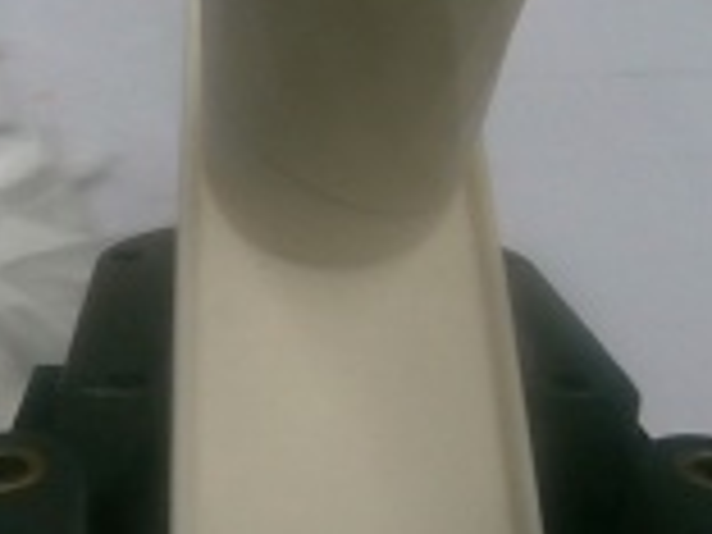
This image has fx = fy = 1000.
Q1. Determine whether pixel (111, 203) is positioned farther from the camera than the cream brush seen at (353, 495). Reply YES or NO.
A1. YES

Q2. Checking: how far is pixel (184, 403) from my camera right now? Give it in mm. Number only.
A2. 79

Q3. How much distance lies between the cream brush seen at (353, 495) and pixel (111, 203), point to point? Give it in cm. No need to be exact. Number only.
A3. 15

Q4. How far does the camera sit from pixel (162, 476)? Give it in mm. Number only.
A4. 78

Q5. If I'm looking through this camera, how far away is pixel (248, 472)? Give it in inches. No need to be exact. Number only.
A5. 3

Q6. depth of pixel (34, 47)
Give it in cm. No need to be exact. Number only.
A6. 23

